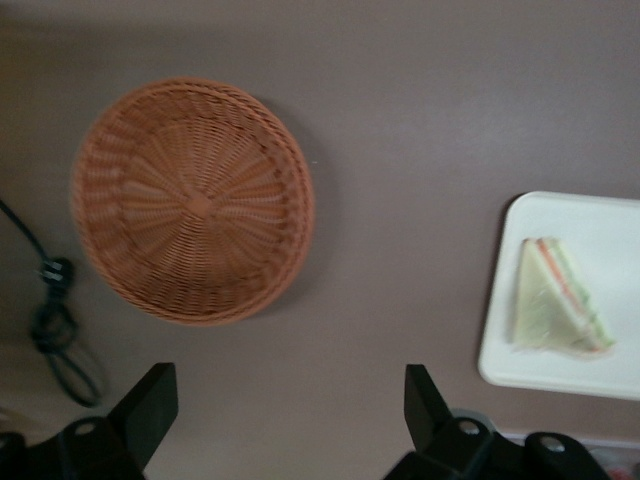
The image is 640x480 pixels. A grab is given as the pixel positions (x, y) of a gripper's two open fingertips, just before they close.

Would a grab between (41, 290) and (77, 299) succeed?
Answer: Yes

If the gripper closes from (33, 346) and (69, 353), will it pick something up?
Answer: No

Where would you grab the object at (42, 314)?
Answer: [[34, 302], [71, 308]]

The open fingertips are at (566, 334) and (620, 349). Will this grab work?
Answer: Yes

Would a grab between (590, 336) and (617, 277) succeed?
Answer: No

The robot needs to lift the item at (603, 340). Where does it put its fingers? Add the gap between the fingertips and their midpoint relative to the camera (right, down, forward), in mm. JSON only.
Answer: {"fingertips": [[588, 367], [600, 309]], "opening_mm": 83, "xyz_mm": [364, 126, 517]}

